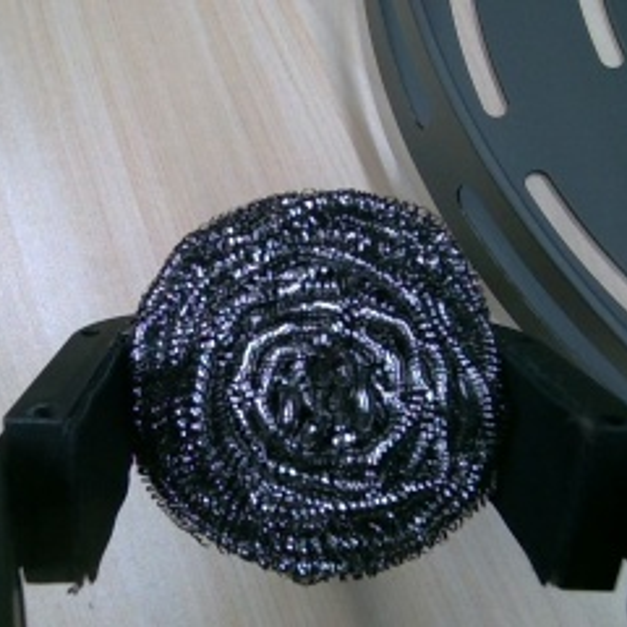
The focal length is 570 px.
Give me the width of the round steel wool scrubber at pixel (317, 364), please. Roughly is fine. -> Maybe 4 centimetres.
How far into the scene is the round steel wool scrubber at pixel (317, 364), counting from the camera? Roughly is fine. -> It's 7 centimetres away.
